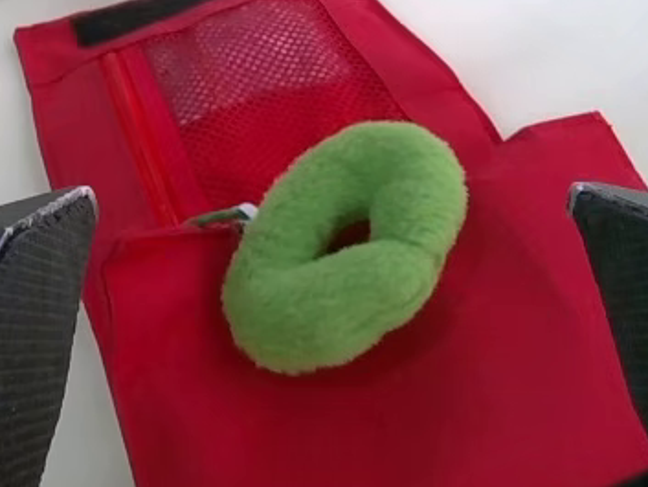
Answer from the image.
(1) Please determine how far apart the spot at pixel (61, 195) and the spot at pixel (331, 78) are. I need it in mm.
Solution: Estimated: 230 millimeters.
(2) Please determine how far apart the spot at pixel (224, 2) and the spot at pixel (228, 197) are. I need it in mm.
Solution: Estimated: 126 millimeters.
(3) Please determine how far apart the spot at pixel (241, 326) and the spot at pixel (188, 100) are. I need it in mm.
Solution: Estimated: 142 millimeters.
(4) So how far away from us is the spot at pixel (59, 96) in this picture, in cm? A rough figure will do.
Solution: Roughly 31 centimeters from the viewpoint.
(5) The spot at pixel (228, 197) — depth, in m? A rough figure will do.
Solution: That's 0.27 meters.
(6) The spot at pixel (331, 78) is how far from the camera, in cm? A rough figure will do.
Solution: Depth: 31 centimeters.
